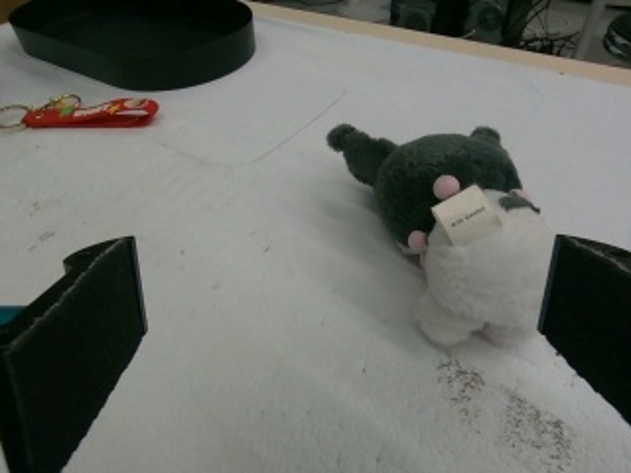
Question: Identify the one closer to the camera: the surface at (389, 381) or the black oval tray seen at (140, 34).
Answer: the surface at (389, 381)

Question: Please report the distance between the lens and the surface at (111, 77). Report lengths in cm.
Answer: approximately 36.1 cm

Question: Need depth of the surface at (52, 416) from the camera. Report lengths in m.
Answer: approximately 0.060 m

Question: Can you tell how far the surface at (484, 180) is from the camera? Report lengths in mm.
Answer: approximately 178 mm

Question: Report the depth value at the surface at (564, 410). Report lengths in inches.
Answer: approximately 6.2 in

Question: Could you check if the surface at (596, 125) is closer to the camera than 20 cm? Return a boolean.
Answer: false

